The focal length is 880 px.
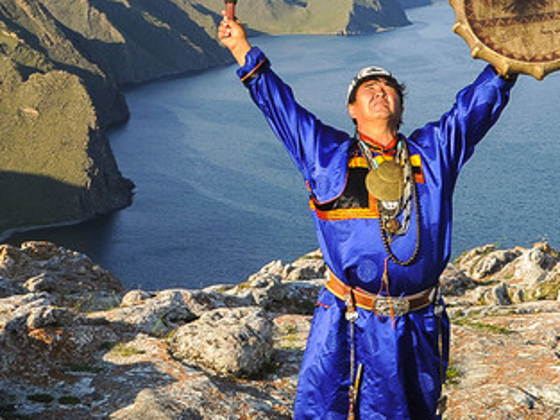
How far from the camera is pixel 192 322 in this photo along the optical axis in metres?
10.3

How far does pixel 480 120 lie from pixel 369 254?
1300 mm

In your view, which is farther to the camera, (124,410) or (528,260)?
(528,260)

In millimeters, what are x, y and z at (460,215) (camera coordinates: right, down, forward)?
(16276, 490, 77661)

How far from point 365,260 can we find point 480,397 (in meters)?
2.86

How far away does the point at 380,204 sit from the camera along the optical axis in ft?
20.1

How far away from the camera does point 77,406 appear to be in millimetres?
8062

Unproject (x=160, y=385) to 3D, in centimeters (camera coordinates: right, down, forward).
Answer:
(-113, 168, 847)

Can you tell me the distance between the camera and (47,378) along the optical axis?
8.70 metres

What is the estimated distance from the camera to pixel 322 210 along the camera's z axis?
6279 mm

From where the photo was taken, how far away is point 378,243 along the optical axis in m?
6.13

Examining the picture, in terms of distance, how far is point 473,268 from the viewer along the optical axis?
17389 mm

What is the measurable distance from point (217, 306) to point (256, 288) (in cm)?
182

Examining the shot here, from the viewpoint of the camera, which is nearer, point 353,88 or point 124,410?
point 353,88

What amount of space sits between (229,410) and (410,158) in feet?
10.6

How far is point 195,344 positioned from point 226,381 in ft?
2.23

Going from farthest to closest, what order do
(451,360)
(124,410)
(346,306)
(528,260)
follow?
(528,260) > (451,360) > (124,410) > (346,306)

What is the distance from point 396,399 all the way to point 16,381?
409 centimetres

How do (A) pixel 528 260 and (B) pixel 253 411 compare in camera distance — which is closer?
(B) pixel 253 411

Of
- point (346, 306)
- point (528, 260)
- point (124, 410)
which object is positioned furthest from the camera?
point (528, 260)

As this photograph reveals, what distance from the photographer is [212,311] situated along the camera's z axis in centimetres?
1003

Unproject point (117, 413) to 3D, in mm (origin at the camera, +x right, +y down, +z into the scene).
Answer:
(-1423, 1801, 7825)

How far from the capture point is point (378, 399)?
6.20 metres
